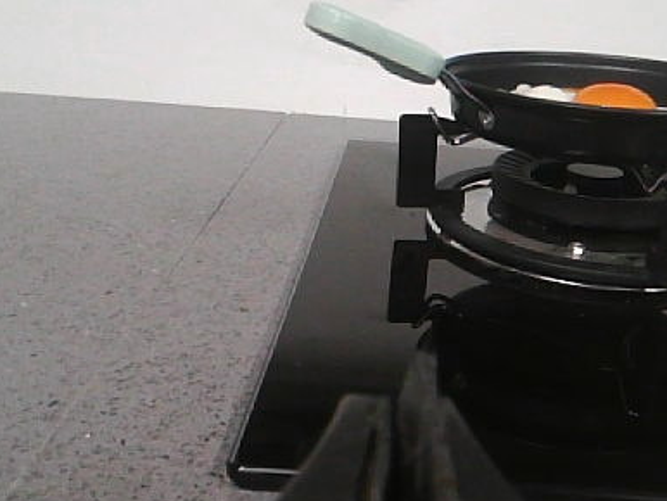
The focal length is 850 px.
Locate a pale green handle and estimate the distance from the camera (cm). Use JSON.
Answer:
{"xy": [372, 40], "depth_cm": 35.7}

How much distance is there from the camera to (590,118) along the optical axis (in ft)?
1.139

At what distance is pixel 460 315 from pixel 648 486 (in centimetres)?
12.4

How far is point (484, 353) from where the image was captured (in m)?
0.333

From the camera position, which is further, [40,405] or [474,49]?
[474,49]

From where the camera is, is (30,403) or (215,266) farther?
(215,266)

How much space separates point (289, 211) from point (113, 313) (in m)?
0.155

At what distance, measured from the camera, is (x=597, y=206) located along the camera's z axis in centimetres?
39.9

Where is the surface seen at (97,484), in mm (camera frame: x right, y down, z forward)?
(-69, 69, 256)

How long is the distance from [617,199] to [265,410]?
8.16 inches

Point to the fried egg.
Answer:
(597,95)

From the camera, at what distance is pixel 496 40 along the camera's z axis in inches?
27.39

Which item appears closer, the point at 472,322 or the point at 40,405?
the point at 40,405

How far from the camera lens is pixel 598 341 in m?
0.342

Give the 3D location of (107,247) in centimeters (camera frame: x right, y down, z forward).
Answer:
(-11.1, -0.1, 43.3)

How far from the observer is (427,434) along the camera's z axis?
0.343 ft

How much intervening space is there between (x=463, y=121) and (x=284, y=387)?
0.155 metres

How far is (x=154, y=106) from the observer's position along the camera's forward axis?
2.407ft

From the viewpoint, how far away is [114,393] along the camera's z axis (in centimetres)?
30.4
